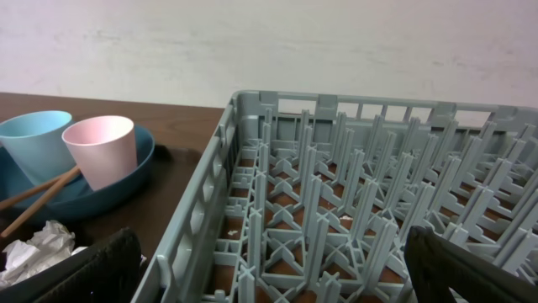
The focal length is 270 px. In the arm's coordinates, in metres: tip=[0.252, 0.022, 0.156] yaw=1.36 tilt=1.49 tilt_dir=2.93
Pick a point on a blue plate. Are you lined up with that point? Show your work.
Blue plate: at (79, 203)
Going straight down, the gripper lands: below the picture
Offset right in the picture ≈ -0.196 m
Offset up in the picture ≈ 0.155 m
Picture right, in the arm's axes = (cos(yaw), sin(yaw)) = (cos(1.36), sin(1.36)) = (0.209, 0.978)
Picture up, in the arm's axes = (-sin(yaw), cos(yaw)) = (-0.978, 0.209)
Move = offset right * picture right + offset up * picture up = -0.196 * (0.209, 0.978) + 0.155 * (-0.978, 0.209) = (-0.193, -0.159) m
New position = tip + move = (0.252, 0.022) + (-0.193, -0.159) = (0.059, -0.137) m
Distance to move = sqrt((-0.193)^2 + (-0.159)^2) = 0.250 m
Lined up (within 0.02 m)? 0.250 >= 0.02, so no
